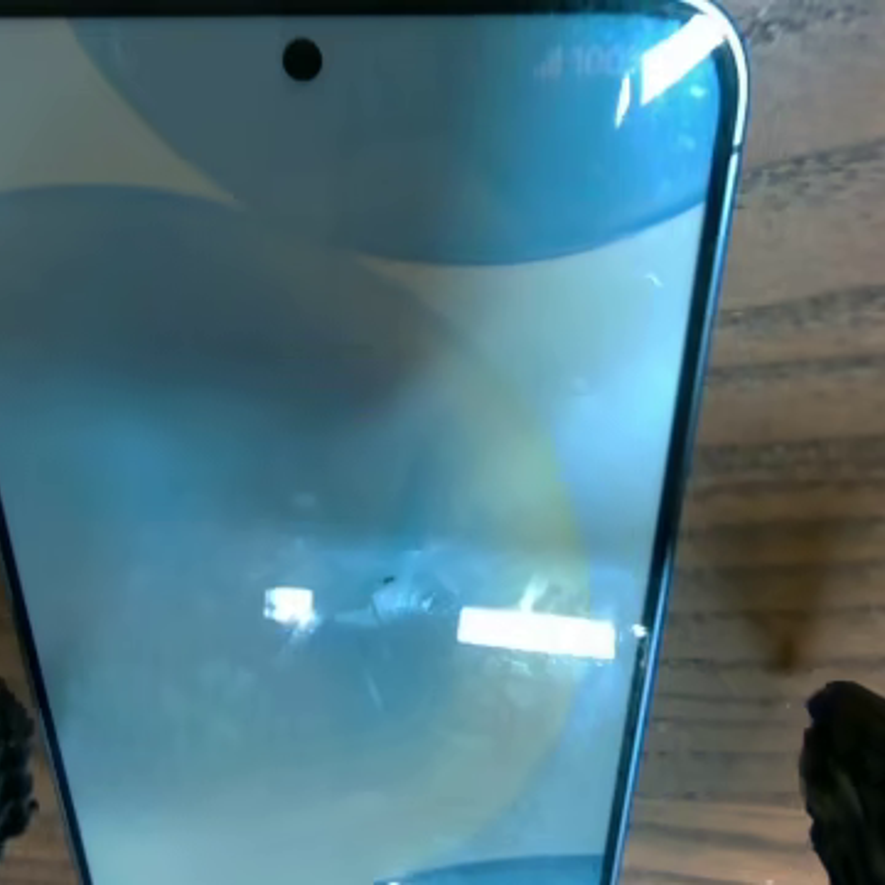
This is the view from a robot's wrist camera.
### my fingertips and the phone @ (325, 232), less than 90 mm apart?
yes

